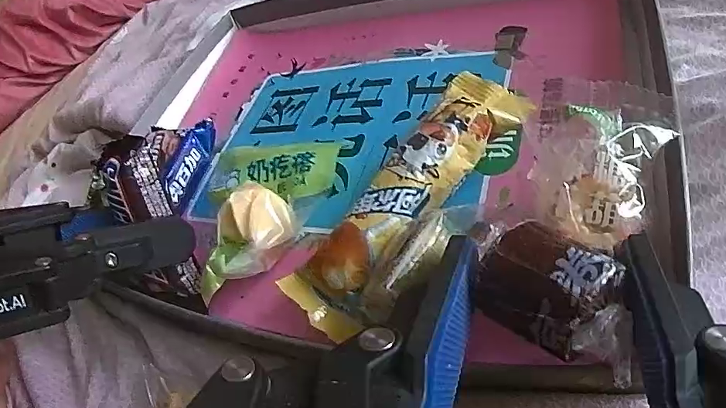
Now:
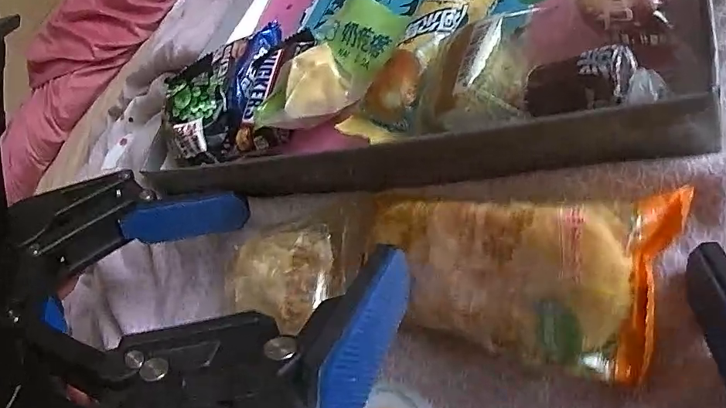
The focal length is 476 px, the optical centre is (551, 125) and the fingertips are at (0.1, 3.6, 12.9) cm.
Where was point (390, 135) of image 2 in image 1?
[332, 315]
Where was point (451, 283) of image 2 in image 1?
out of view
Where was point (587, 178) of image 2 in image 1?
out of view
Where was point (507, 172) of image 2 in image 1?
[463, 388]
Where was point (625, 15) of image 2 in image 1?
[602, 250]
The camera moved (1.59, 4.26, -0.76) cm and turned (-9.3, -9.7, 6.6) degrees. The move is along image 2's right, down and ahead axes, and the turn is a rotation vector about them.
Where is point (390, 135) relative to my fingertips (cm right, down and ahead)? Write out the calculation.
Match in image 1: (332, 315)
Lens distortion: too large to triangulate
Depth ~ 16.0 cm
Right of the camera ~ -5.6 cm
Down from the camera ~ 0.3 cm
Offset = (right, down, depth) - fingertips = (-5.6, 0.3, 16.0) - (0.1, 3.6, 12.9) = (-5.7, -3.3, 3.1) cm
Would closing now pinch that exact spot? no
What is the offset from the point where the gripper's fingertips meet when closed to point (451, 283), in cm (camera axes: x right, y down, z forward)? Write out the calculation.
Match in image 1: out of view, so can't triangulate
Depth ~ 11.4 cm
Right of the camera ~ -2.5 cm
Down from the camera ~ 4.0 cm
Offset = (right, down, depth) - fingertips = (-2.5, 4.0, 11.4) - (0.1, 3.6, 12.9) = (-2.6, 0.4, -1.5) cm
Would closing now pinch that exact spot? maybe
